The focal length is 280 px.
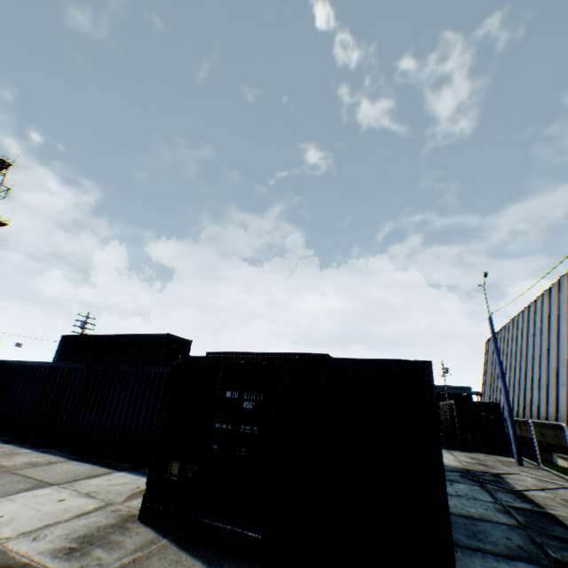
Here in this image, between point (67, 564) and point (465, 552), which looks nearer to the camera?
point (67, 564)

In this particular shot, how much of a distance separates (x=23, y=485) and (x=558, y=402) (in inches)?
994

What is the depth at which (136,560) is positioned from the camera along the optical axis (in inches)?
159

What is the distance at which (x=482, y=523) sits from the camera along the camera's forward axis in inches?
253

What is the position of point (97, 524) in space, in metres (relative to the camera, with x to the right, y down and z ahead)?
(-3.29, 4.22, 5.00)

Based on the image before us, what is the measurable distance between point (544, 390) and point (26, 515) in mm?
26742

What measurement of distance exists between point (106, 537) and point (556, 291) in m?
26.6

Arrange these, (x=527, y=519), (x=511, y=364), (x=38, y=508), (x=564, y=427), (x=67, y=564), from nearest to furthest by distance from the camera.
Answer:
(x=67, y=564) → (x=38, y=508) → (x=527, y=519) → (x=564, y=427) → (x=511, y=364)

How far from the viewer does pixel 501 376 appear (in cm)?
1589

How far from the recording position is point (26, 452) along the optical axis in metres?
9.42

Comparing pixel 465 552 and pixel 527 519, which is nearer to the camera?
pixel 465 552

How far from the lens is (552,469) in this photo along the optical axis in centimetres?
1438

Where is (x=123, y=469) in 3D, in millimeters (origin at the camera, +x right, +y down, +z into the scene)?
(-4684, 5437, 8305)

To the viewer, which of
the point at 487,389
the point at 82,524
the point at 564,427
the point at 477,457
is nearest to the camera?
the point at 82,524

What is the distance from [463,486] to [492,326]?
425 inches

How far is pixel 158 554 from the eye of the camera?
4.23 metres

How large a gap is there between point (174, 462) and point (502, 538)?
265 inches

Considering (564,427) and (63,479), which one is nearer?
(63,479)

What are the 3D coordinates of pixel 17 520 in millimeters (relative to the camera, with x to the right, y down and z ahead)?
(-4600, 4079, 4898)

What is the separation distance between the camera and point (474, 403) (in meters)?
19.0

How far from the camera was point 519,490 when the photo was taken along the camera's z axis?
372 inches

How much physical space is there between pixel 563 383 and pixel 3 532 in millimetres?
24804

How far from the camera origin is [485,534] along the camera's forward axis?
5.82 metres
